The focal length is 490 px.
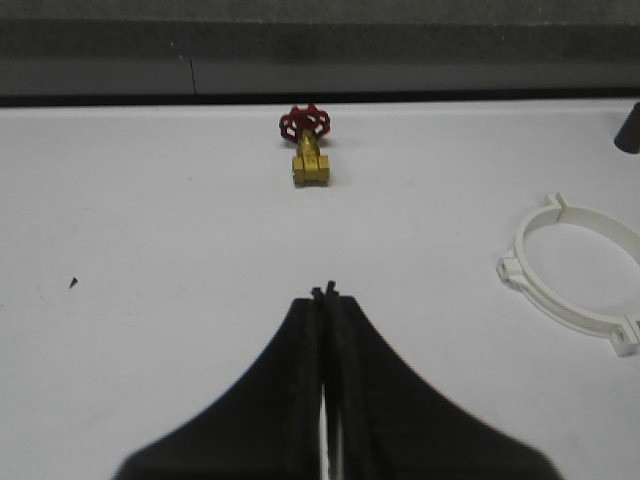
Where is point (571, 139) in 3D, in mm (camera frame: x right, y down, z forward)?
(276, -86, 545)

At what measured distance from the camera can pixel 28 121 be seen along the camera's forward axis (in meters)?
0.513

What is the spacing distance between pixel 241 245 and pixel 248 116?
0.597 ft

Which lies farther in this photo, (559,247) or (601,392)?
(559,247)

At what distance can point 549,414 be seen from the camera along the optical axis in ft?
1.100

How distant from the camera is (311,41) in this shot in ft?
1.645

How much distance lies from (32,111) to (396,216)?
397mm

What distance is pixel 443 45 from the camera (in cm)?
51.4

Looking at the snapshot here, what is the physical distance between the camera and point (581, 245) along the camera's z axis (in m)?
0.441

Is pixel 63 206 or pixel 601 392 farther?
pixel 63 206

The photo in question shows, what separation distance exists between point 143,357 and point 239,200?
166 millimetres

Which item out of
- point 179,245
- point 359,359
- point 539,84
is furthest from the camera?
point 539,84

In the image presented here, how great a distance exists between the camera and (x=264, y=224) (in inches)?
17.25

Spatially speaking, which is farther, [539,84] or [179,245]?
[539,84]

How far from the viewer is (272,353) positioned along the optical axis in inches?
3.64

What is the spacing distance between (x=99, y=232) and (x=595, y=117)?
0.547 m

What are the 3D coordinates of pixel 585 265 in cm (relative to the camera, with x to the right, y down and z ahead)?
(22.8, 4.1, 42.6)

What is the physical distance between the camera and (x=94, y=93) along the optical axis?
536 mm

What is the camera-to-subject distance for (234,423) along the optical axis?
2.66 inches

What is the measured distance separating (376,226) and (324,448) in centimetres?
23.4

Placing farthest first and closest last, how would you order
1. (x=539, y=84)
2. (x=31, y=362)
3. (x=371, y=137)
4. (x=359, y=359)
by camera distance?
(x=539, y=84) > (x=371, y=137) > (x=31, y=362) > (x=359, y=359)

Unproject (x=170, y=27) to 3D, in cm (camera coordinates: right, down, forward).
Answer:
(-14.5, -18.4, 47.8)

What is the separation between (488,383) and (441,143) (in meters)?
0.267
